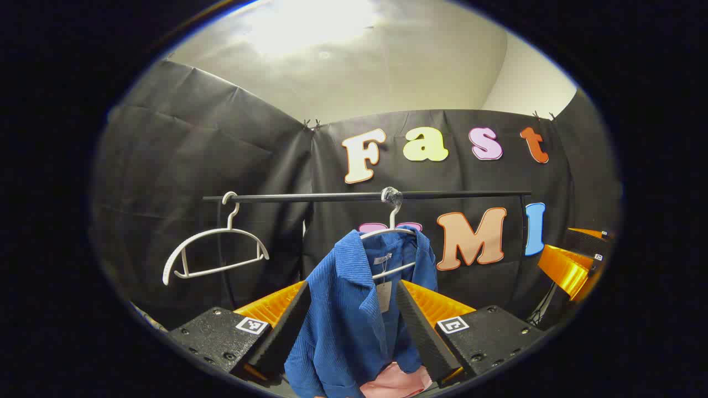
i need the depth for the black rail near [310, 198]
311 millimeters

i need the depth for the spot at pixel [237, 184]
561 millimeters

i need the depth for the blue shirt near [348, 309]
198 millimeters

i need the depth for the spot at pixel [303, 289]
123 millimeters

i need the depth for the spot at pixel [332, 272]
208 millimeters

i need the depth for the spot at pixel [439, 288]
604 millimeters

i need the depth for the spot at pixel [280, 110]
825 millimeters

